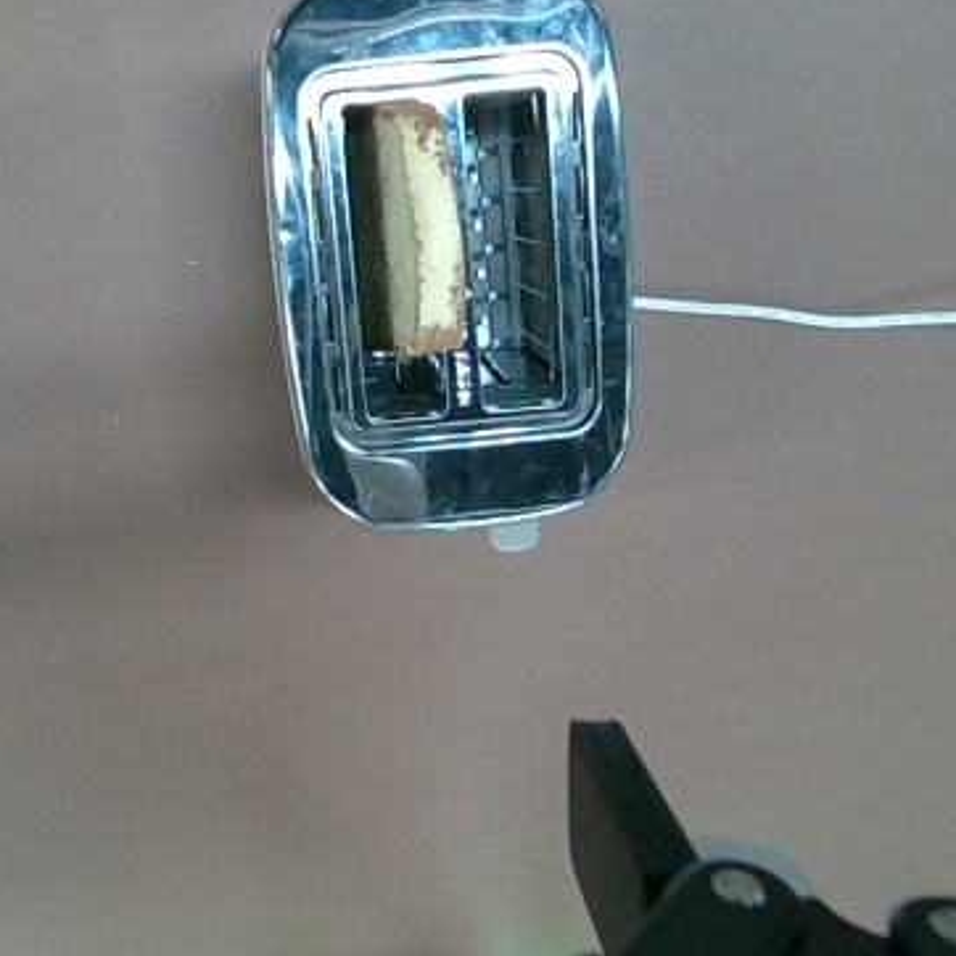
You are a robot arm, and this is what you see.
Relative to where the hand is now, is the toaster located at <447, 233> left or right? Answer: Right.
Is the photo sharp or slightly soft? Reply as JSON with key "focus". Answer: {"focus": "slightly soft"}
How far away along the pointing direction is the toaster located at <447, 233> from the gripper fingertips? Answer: Roughly 24.8 cm.
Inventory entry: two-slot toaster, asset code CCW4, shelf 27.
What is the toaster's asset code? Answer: The toaster's asset code is CCW4.
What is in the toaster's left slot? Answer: A slice of bread is in the toaster's left slot.
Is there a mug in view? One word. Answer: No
